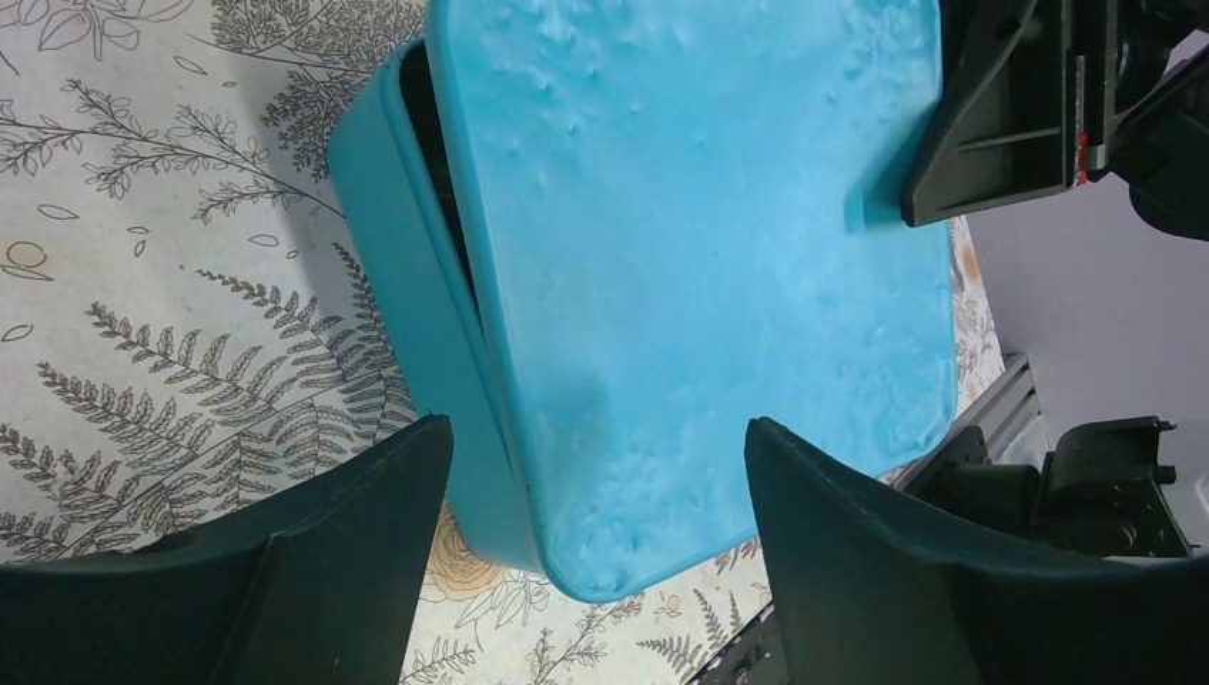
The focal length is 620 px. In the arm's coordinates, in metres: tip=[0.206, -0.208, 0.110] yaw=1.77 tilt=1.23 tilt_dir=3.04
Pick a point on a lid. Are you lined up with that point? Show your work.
Lid: at (712, 284)
Where the gripper would land if lowered straight down: (544, 433)
Offset right in the image ~ 0.044 m
Offset up in the image ~ 0.048 m
Image right, in the arm's axes = (cos(yaw), sin(yaw)) = (cos(1.77), sin(1.77)) = (-0.198, 0.980)
Image up, in the arm's axes = (-sin(yaw), cos(yaw)) = (-0.980, -0.198)
Move = offset right * image right + offset up * image up = 0.044 * (-0.198, 0.980) + 0.048 * (-0.980, -0.198) = (-0.056, 0.034) m
Target = tip + move = (0.206, -0.208) + (-0.056, 0.034) = (0.150, -0.174) m
Length of the move = sqrt((-0.056)**2 + 0.034**2) = 0.066 m
Lined up (within 0.02 m)? 0.066 >= 0.02, so no
